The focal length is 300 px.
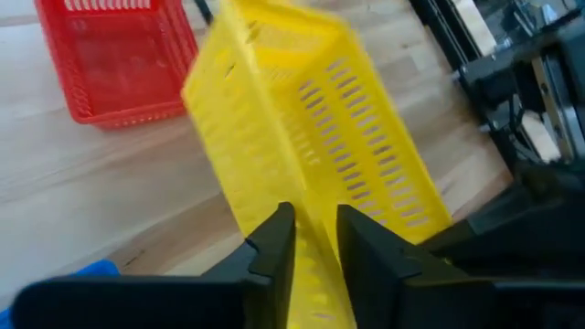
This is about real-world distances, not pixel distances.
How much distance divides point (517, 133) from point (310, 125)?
481 mm

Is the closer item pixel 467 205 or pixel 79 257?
pixel 79 257

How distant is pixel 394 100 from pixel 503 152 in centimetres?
24.6

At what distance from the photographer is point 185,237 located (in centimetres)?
28.7

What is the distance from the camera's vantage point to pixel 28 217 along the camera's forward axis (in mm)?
243

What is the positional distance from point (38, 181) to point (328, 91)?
256 mm

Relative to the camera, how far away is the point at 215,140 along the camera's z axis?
16.5 cm

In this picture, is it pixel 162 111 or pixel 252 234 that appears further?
pixel 162 111

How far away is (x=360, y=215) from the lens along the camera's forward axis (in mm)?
93

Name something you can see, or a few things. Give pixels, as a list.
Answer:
- basket wall [315,206]

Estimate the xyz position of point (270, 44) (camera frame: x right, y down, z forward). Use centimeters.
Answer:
(-1.6, -8.0, 19.2)

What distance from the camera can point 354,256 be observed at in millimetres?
87

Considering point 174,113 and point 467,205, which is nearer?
point 174,113

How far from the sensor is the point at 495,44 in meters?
0.62

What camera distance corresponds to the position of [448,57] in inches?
21.35

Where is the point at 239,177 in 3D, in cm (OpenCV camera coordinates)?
(-2.9, 0.5, 15.5)

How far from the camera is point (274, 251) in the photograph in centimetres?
6.9

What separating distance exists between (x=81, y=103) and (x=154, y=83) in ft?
0.25
